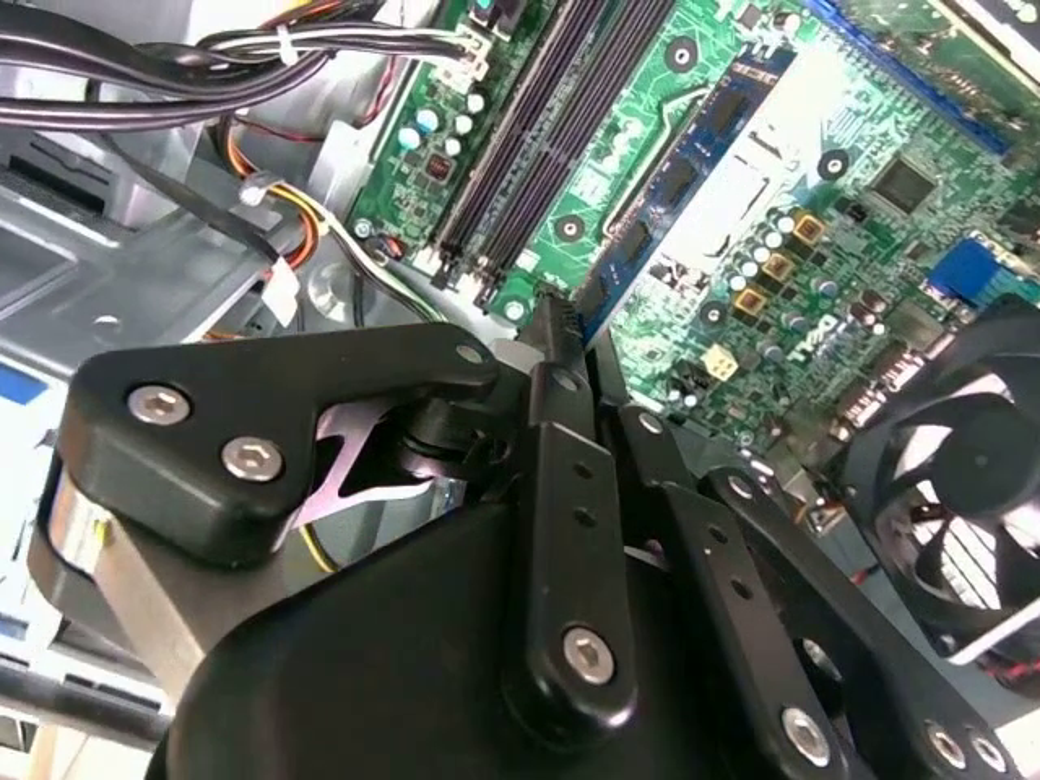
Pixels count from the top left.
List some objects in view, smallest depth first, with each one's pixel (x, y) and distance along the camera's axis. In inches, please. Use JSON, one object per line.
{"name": "black cable bundle", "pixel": [225, 73], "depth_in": 7.3}
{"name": "black cable bundle", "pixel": [228, 223], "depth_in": 7.9}
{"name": "black cooling fan", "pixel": [943, 488], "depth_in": 8.4}
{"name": "green computer motherboard", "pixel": [884, 189], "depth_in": 10.0}

